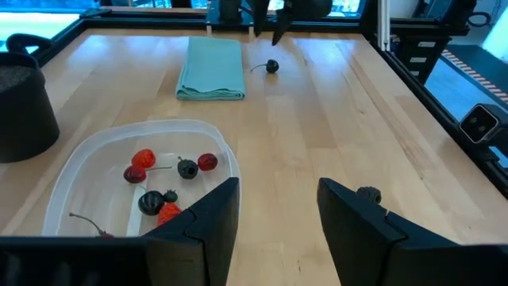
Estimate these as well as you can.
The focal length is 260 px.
1. If a cover slid in from the right edge of the image, would the tupperware be hidden after or before the red berry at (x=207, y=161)?
after
2. With columns numbered from the right edge, is the column shift that would bring the tupperware to the centre negative or positive?
negative
3. Suppose the gripper grabbed at its current spot and missed the red berry; from the camera's view, was the miss to the left or right of the red berry?
right
